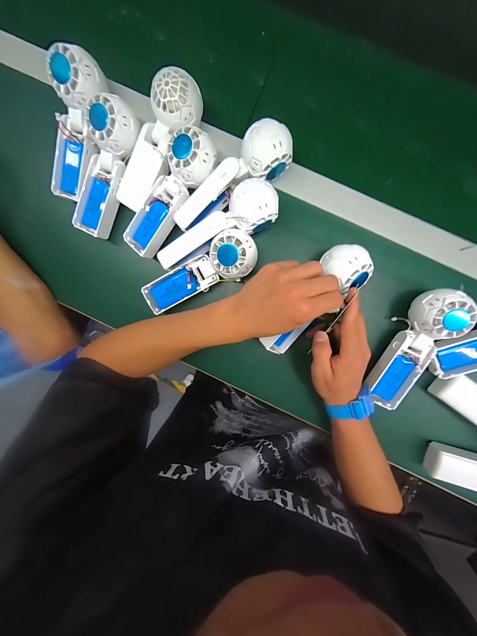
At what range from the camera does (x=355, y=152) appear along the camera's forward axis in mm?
317

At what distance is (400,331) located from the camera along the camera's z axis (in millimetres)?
302

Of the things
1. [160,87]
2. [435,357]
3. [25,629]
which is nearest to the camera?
[25,629]

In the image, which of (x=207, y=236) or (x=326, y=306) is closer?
(x=326, y=306)

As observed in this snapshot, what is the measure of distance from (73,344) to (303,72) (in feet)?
1.786

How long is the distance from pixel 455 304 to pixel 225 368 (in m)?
0.310

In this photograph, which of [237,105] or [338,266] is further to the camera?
[237,105]

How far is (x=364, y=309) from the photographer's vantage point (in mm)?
326

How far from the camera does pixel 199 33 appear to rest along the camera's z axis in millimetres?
313

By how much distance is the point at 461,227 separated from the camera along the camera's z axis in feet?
1.083

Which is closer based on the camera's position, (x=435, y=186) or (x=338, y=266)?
(x=338, y=266)

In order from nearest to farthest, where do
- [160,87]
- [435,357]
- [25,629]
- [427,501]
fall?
[25,629] < [160,87] < [435,357] < [427,501]

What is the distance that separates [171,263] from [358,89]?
339 mm

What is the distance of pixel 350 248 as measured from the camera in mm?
267

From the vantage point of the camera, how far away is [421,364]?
29.6 centimetres

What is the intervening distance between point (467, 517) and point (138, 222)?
3.318ft

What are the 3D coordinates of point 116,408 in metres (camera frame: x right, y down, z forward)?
(-0.157, 0.117, 0.283)

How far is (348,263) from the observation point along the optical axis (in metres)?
0.259

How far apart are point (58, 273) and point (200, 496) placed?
1.390ft

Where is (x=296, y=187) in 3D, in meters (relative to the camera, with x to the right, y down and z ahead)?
(0.083, -0.186, 0.312)

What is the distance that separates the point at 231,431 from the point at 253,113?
474 millimetres

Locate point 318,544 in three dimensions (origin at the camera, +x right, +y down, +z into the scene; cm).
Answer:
(7.8, 22.1, 21.4)

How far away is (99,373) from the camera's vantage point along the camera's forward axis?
0.296m
